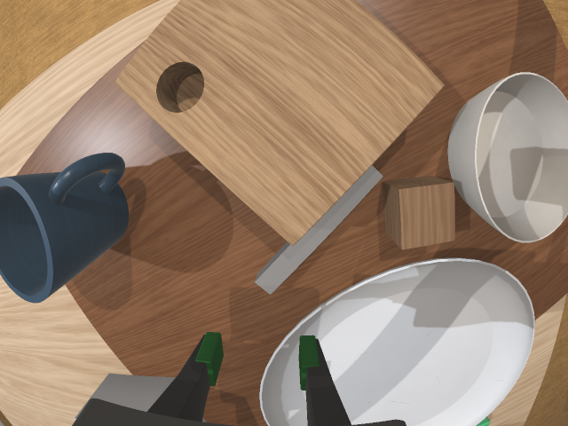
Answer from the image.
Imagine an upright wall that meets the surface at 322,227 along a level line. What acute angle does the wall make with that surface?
about 90 degrees
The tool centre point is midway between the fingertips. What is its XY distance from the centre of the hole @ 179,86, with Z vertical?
about 123 mm
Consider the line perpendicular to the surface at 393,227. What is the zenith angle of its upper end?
about 90 degrees
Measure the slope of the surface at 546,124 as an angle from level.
about 79 degrees
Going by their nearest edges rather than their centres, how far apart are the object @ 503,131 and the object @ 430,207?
about 10 mm
